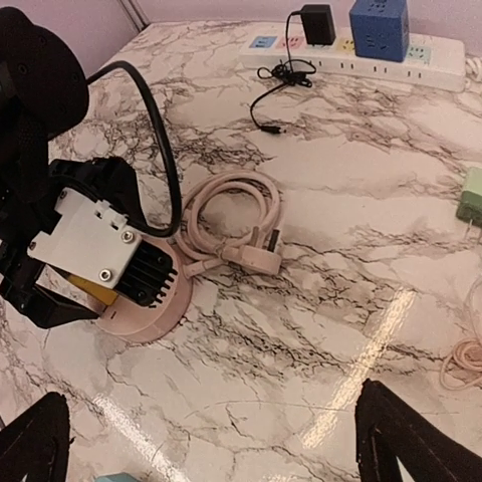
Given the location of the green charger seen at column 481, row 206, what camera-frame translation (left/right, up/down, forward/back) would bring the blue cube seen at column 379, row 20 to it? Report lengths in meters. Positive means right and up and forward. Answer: +0.039, -0.205, -0.067
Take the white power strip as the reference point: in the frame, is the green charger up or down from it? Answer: down
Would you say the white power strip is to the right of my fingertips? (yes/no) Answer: yes
